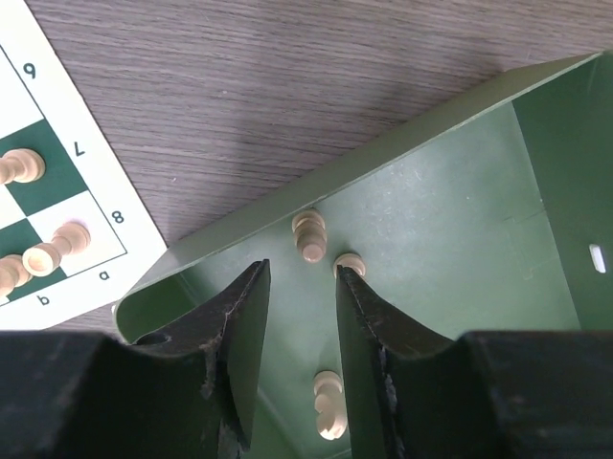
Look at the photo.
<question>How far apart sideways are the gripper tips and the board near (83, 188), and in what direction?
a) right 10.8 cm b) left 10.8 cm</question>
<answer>b</answer>
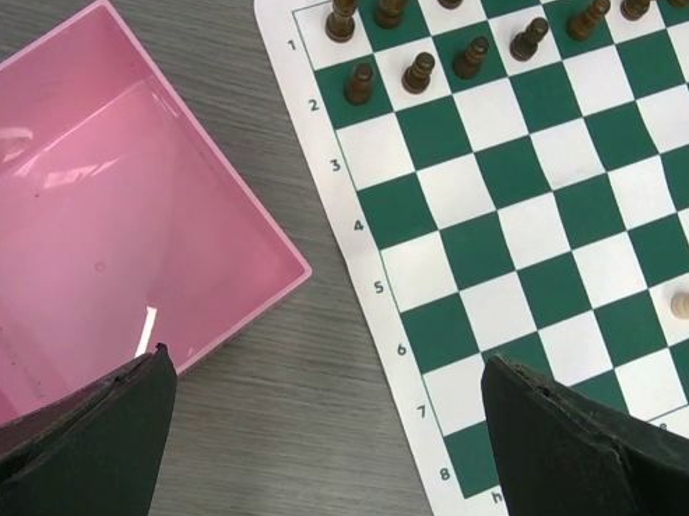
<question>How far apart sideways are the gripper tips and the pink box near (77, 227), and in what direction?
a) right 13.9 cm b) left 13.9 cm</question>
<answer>b</answer>
